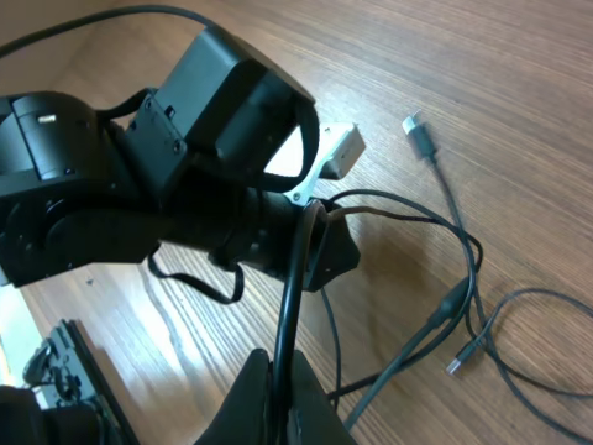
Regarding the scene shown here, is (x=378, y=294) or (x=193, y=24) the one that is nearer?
(x=378, y=294)

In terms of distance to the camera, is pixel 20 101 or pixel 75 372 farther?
pixel 75 372

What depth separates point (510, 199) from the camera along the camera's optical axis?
1.185 ft

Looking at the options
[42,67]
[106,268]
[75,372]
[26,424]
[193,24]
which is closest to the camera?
[26,424]

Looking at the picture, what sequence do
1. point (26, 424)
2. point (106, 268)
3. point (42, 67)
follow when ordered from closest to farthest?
1. point (26, 424)
2. point (106, 268)
3. point (42, 67)

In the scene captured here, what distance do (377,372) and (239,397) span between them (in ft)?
1.06

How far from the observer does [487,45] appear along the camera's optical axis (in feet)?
1.34

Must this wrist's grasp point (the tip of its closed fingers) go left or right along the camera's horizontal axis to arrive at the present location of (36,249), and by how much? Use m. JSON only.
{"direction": "left", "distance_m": 0.105}

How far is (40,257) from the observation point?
0.547ft

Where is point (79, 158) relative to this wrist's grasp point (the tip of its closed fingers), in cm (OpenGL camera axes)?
(-8.5, 6.1, -6.6)

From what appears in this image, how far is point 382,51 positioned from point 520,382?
35.3cm

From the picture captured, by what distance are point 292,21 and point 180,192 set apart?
39.2 cm

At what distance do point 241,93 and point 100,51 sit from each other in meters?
0.61

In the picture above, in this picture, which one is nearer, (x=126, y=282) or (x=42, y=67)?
(x=126, y=282)

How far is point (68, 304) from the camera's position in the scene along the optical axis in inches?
20.96

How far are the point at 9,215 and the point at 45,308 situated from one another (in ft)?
1.60

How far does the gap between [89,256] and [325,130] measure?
0.19m

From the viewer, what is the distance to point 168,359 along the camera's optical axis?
45.0cm

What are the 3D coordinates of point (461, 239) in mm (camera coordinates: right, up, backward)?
(148, -15, -367)

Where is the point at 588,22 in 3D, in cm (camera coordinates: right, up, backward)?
(26.8, 18.4, -37.7)

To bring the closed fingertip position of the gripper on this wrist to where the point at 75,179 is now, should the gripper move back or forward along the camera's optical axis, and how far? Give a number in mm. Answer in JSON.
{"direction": "forward", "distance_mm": 59}

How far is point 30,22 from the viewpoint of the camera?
0.60 m

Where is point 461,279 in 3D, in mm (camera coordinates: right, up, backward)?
(145, -51, -358)

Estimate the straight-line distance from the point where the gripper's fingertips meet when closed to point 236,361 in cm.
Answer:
34.7

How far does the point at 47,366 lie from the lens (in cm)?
49.0

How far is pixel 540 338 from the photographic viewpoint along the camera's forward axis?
32.5 cm

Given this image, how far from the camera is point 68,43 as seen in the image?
66.4cm
